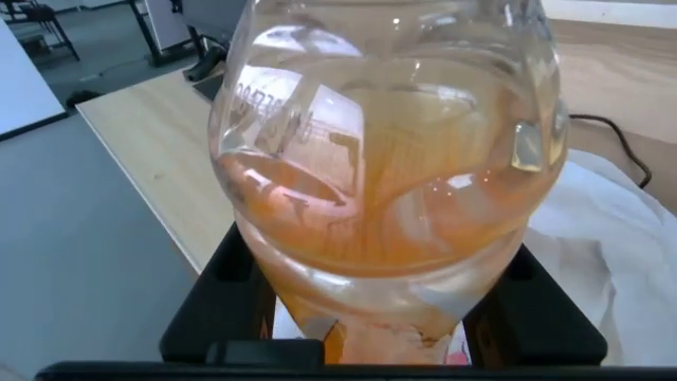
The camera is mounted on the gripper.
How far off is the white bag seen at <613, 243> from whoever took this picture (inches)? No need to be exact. 9 in
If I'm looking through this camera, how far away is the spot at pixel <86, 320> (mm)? 1406 mm
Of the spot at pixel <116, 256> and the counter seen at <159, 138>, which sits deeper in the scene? The spot at pixel <116, 256>
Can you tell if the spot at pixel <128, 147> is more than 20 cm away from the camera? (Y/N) Y
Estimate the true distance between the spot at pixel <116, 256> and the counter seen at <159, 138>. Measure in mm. 1369 mm
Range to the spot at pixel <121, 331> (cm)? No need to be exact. 134 cm
